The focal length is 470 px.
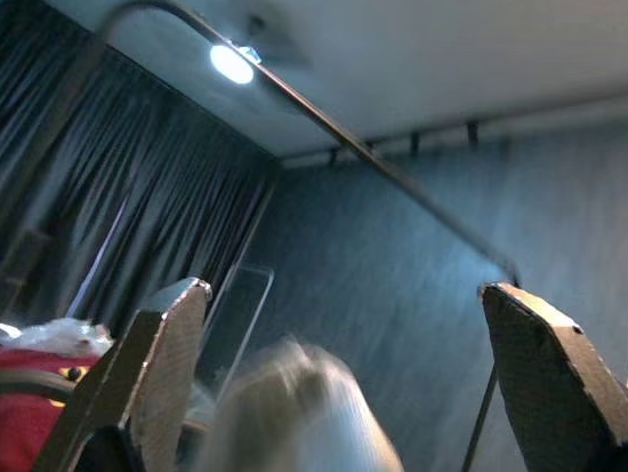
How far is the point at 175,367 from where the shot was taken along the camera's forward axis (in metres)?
0.086

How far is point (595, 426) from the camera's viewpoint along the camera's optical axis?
70 millimetres

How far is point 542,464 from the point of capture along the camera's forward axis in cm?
8.4

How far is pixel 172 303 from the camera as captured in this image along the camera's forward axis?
0.088 m

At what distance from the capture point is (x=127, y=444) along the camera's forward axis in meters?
0.068

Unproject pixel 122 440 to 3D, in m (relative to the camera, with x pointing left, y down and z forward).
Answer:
(0.028, 0.030, 0.068)

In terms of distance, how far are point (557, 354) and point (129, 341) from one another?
0.251 feet

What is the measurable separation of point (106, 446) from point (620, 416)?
0.075 m

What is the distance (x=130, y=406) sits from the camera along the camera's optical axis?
0.069 metres

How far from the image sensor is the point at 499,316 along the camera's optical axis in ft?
0.328

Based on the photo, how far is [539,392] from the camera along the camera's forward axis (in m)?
0.083

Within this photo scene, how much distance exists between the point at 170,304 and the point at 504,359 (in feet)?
0.226

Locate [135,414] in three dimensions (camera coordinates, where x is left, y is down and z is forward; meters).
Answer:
(0.027, 0.027, 0.069)

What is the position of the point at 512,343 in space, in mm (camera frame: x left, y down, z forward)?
(-40, 22, 94)

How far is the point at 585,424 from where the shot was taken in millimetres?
71
